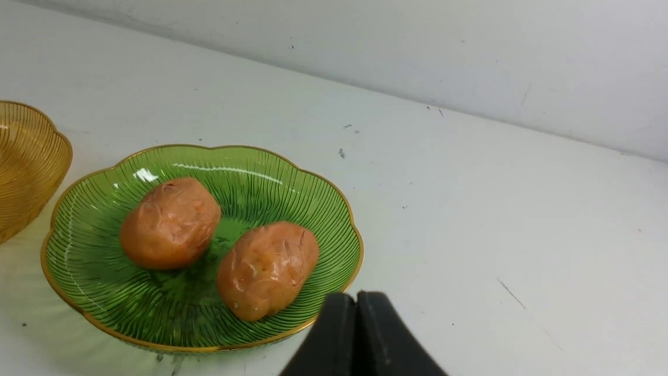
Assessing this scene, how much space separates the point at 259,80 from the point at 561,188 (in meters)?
0.427

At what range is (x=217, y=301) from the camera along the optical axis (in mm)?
422

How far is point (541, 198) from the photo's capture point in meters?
0.630

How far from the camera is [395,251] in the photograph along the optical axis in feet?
1.674

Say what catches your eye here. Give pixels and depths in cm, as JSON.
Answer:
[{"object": "green plate", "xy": [100, 301], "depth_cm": 39.7}, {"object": "amber plate", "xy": [6, 150], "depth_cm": 51.8}]

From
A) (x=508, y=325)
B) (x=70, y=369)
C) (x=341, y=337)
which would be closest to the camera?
(x=341, y=337)

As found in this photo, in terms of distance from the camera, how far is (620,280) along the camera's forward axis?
0.530 m

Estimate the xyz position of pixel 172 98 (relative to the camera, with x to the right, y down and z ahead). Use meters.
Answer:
(-0.204, -0.113, 0.675)

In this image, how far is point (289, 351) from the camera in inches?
15.69

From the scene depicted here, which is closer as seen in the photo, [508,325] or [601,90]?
[508,325]

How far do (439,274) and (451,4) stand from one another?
38.2 cm

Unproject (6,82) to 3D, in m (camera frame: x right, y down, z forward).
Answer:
(-0.390, -0.126, 0.639)

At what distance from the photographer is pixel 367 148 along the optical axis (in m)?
0.658

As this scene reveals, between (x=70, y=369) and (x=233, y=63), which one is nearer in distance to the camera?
(x=70, y=369)

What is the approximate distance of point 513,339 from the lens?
44.4 cm

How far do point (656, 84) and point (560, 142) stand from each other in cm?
13.7

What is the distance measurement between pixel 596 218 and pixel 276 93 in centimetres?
43.4

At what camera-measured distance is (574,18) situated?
67.1 cm
